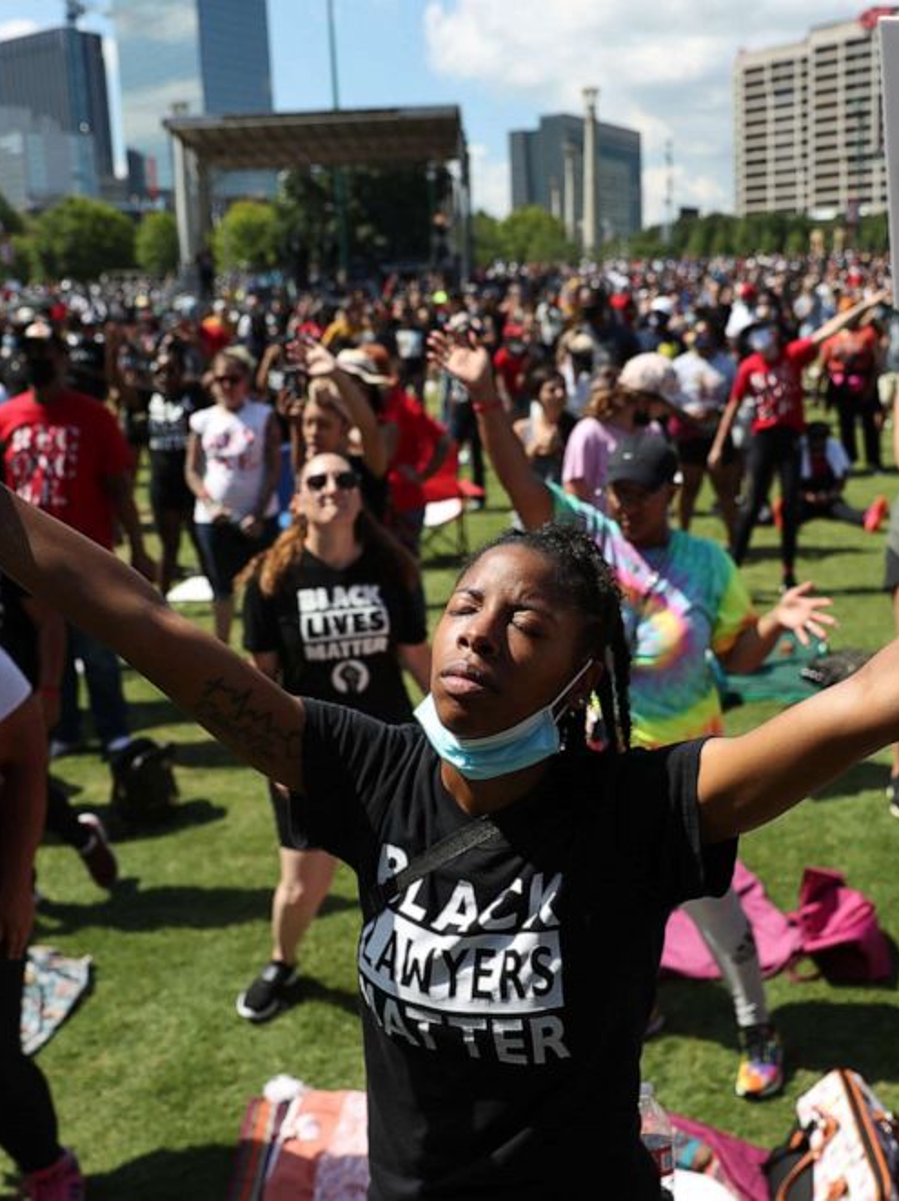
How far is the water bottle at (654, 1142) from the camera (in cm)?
246.9
